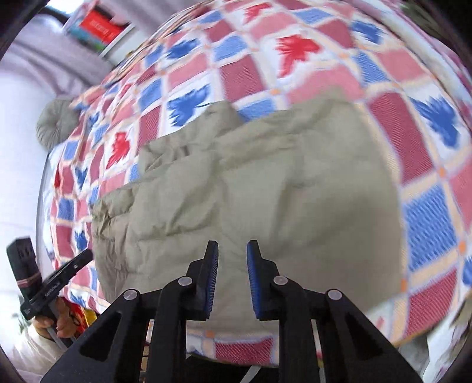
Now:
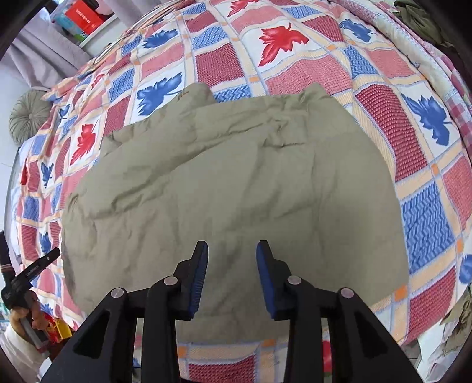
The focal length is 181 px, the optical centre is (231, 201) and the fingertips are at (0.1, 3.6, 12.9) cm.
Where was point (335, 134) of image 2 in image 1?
[346, 147]
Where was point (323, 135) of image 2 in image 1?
[336, 149]
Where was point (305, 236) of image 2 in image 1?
[314, 239]
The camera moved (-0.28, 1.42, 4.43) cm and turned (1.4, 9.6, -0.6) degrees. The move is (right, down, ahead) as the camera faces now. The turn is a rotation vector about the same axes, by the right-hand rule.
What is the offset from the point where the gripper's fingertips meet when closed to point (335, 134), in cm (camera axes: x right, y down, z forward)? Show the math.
In image 1: (346, 147)
Lens distortion: too large to triangulate
Depth by eye ≈ 15.5 cm
Right of the camera ≈ 10.7 cm
Down from the camera ≈ -6.9 cm
Offset = (right, down, depth) - fingertips = (10.7, -6.9, 15.5) - (0.1, 3.6, 12.9) = (10.6, -10.5, 2.6) cm
Would closing now pinch that exact spot? no
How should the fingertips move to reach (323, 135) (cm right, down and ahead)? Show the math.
In image 1: (336, 149)
Lens distortion: too large to triangulate
Depth by eye ≈ 15.9 cm
Right of the camera ≈ 9.4 cm
Down from the camera ≈ -6.7 cm
Offset = (right, down, depth) - fingertips = (9.4, -6.7, 15.9) - (0.1, 3.6, 12.9) = (9.3, -10.3, 3.0) cm
Would closing now pinch that exact spot? no
